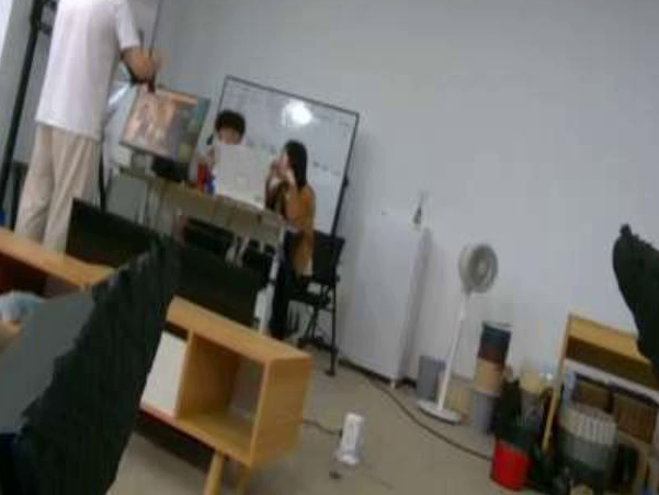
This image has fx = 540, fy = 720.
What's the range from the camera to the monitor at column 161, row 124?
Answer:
Somewhere near 3.425 metres.
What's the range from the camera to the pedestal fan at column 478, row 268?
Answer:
Somewhere near 3.868 metres.
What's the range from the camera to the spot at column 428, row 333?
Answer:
Somewhere near 4.504 metres.
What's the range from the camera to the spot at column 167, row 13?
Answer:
Somewhere near 5.872 metres.
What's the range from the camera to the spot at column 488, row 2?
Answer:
Somewhere near 4.606 metres.
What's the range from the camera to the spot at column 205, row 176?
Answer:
Somewhere near 3.356 metres.
